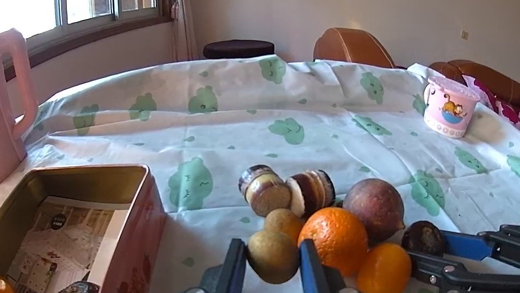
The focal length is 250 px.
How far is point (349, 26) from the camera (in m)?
2.001
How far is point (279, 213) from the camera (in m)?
0.177
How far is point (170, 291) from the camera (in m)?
0.144
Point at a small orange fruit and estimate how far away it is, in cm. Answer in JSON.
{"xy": [337, 233], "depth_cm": 14.3}
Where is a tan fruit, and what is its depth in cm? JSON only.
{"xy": [282, 220], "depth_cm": 17.2}
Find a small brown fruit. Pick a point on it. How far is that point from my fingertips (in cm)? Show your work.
Where the fingertips would meet: at (271, 249), depth ≈ 13.1 cm
Small brown fruit: at (273, 252), depth ≈ 10.9 cm
Forward = object depth - fingertip depth = 10.9 - 13.1 = -2.2 cm
Right of the fingertips ≈ 0.1 cm
Down from the fingertips ≈ -0.5 cm
Straight-line distance = √(forward² + right² + down²) = √((-2.2)² + 0.1² + (-0.5)²) = 2.3 cm
